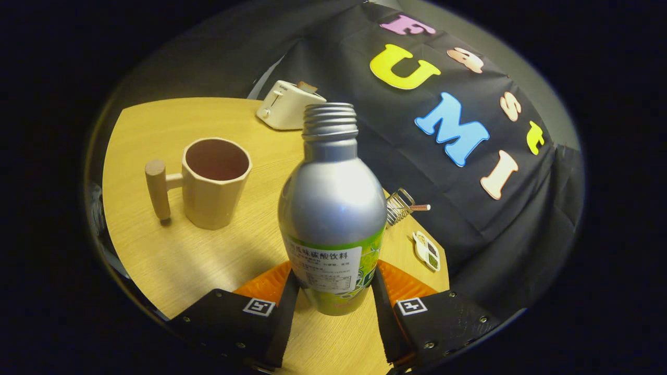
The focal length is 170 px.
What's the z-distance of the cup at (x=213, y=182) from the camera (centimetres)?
About 13.5 cm.
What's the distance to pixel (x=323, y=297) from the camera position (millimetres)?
About 107 mm.
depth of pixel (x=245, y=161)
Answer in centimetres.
About 18.0 cm.
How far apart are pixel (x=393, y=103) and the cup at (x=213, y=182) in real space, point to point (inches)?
About 31.9 in.
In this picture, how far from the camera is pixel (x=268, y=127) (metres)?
About 0.520 m.
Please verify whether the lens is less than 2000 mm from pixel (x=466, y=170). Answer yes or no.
Yes.
